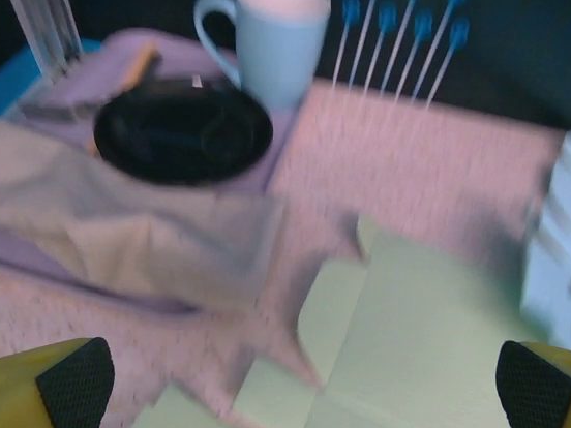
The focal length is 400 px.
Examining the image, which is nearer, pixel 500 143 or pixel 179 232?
pixel 179 232

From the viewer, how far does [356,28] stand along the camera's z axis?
40.9 centimetres

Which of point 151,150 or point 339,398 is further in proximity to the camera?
point 151,150

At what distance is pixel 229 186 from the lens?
332 mm

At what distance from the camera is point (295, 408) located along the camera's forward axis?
240mm

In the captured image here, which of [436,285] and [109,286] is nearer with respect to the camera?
[109,286]

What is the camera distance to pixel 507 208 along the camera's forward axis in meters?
0.370

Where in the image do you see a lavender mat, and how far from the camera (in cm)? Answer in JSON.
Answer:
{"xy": [122, 54], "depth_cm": 42.7}

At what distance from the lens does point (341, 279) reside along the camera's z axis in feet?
0.984

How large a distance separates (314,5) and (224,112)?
12.5 cm

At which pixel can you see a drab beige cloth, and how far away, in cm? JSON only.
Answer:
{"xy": [102, 223], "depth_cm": 24.3}

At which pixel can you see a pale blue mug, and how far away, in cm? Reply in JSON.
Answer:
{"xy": [278, 43], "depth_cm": 33.8}

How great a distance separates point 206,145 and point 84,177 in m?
0.101

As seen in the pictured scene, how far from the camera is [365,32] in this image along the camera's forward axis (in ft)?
1.343

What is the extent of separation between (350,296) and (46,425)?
23.8 centimetres

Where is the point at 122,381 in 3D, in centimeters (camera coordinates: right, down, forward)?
(-9.6, 9.9, 23.9)

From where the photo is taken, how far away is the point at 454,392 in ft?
0.841

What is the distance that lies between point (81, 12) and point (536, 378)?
1.762 feet

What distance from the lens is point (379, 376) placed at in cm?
25.7

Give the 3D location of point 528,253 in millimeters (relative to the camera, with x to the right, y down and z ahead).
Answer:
(201, 33, 325)

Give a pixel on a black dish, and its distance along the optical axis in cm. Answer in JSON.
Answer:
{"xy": [181, 132], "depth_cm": 35.3}
